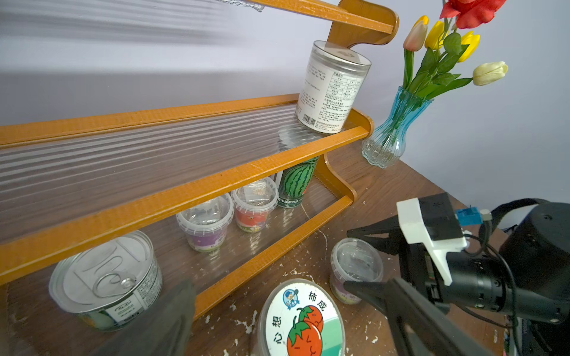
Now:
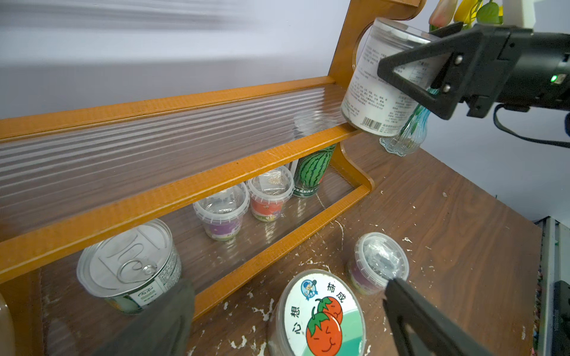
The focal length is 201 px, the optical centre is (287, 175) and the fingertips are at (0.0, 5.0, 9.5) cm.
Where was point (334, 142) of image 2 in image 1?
[317, 155]
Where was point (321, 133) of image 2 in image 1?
[304, 146]
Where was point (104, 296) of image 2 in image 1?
[78, 312]
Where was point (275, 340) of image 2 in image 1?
[257, 352]
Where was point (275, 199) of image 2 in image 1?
[260, 210]
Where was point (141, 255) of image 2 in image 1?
[120, 268]
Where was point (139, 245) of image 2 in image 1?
[118, 258]
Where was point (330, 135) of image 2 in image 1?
[313, 148]
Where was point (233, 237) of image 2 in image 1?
[217, 248]
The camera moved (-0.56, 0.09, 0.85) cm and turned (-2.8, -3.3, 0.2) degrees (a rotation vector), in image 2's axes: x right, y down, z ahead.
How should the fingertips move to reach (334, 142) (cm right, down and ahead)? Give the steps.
Same point in image 1: (317, 155)
Lens distortion: small
Without the rotation = (317, 155) rotated by (2.8, 3.3, -0.2) degrees = (329, 145)
Disparity in x = 329 - 334 = -5 px, too small to triangulate
Depth ≈ 25.7 cm
Right of the camera ≈ 6.1 cm
Down from the camera ≈ -4.0 cm
From the fingertips = (right, down, depth) - fingertips = (6.1, -4.0, 25.7) - (0.0, 5.0, 9.5) = (6.1, -9.0, 16.2) cm
Between the fingers? no
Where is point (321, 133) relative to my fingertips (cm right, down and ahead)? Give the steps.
Same point in image 1: (304, 146)
Lens distortion: small
Without the rotation = (304, 146) rotated by (2.8, 3.3, -0.2) degrees = (316, 136)
Disparity in x = 316 - 321 = -5 px, too small to triangulate
Depth ≈ 25.5 cm
Right of the camera ≈ 4.3 cm
Down from the camera ≈ -5.1 cm
From the fingertips = (right, down, depth) - fingertips = (4.3, -5.1, 25.5) - (0.0, 5.0, 9.5) = (4.3, -10.1, 16.0) cm
Between the fingers? no
